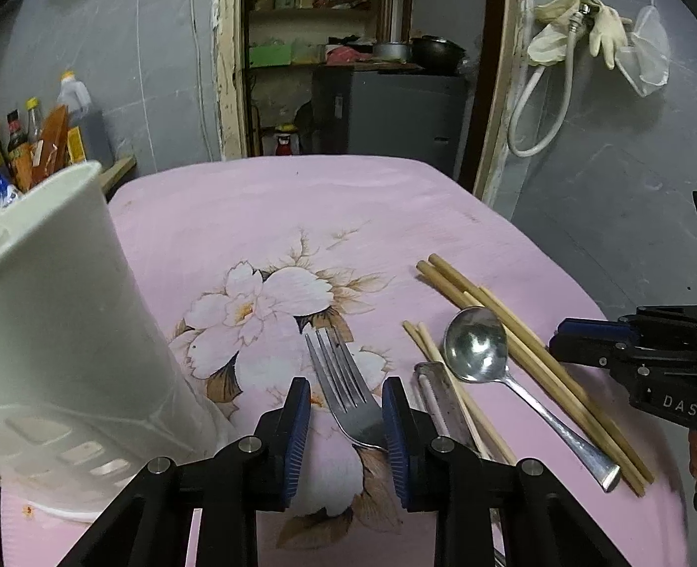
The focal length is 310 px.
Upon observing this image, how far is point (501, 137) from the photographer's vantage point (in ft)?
2.358

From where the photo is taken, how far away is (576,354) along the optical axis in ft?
0.464

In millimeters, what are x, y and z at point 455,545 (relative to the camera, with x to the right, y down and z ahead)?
(21, 50, 40)

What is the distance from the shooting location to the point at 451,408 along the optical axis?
137mm

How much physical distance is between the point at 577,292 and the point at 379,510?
241 millimetres

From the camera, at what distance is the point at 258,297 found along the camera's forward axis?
19.6 cm

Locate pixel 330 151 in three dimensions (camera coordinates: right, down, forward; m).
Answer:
(-0.074, -0.560, 1.210)

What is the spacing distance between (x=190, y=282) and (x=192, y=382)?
3.43 inches

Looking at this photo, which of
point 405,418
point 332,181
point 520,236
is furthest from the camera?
point 332,181

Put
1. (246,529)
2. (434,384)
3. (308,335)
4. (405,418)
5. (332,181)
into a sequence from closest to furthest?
(246,529) < (405,418) < (434,384) < (308,335) < (332,181)

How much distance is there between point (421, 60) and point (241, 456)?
132.5cm

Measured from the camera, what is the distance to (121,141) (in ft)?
1.571

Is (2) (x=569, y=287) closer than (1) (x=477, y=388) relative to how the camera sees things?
No

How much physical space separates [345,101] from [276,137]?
0.686 m

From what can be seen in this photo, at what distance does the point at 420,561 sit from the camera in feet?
0.281

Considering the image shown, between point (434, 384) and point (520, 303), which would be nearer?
point (434, 384)

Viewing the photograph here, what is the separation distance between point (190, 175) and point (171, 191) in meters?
0.043

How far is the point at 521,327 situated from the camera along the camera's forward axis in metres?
0.172

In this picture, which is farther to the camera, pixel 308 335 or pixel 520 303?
pixel 520 303

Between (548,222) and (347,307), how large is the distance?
82.7 cm

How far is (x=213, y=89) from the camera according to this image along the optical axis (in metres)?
0.497

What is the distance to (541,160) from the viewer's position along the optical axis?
719 millimetres

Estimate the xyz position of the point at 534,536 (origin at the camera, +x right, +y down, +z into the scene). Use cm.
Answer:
(4.0, 5.1, 3.8)
